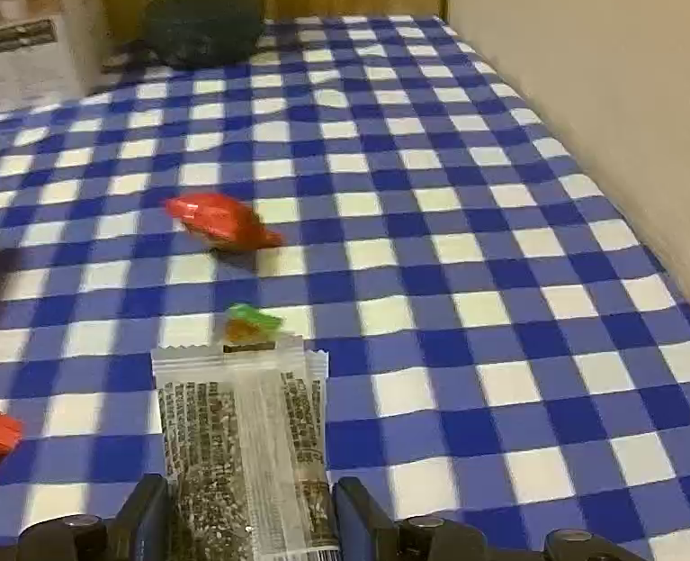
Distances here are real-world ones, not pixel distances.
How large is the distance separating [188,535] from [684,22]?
38.4 cm

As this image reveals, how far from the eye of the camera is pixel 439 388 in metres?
0.328

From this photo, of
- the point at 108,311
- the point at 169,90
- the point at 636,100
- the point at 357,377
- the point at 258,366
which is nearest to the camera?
the point at 258,366

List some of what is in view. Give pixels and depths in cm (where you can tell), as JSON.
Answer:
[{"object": "white box", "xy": [22, 8], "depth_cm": 53.9}, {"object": "clear sesame bar packet", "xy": [242, 481]}]

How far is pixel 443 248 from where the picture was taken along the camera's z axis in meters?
0.416

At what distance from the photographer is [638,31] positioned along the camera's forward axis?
1.304 ft

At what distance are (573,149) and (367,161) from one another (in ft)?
0.563

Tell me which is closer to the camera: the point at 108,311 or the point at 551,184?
the point at 108,311

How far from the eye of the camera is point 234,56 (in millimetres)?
645

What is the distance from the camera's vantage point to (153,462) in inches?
11.45

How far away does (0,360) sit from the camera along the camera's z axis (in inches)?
13.41

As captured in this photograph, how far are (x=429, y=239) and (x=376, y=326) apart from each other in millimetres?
87

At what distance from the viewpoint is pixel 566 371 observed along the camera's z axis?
33.6 centimetres

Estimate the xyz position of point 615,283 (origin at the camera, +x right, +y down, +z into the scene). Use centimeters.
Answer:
(16.7, -0.1, 39.0)

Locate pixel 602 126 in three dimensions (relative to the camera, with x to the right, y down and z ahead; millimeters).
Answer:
(194, -116, 469)

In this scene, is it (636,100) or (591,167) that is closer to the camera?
(636,100)

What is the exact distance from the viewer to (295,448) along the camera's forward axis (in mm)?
141

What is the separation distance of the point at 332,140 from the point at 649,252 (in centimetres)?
25.5
